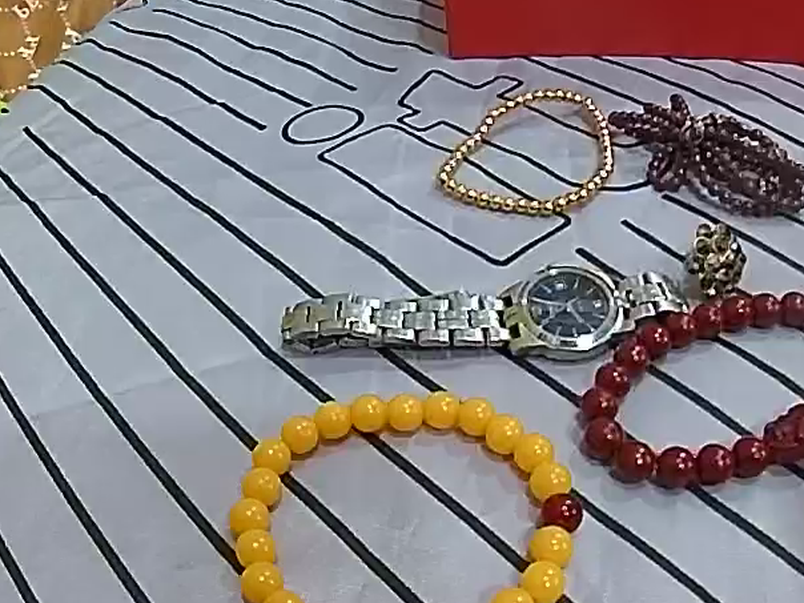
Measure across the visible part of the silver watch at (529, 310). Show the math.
True span ≈ 9.0 cm
Opposite edges: (286, 310), (680, 310)
Span in pixels = 680 - 286 = 394 px
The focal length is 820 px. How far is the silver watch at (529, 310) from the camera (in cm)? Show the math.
Distance = focal length * true span / span in pixels = 820 * 9.0 / 394 = 18.7 cm
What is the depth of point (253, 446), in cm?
17.0
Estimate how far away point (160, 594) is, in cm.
14.9
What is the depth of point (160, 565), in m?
0.153
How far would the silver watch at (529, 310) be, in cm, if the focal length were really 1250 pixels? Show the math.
Distance = focal length * true span / span in pixels = 1250 * 9.0 / 394 = 28.6 cm
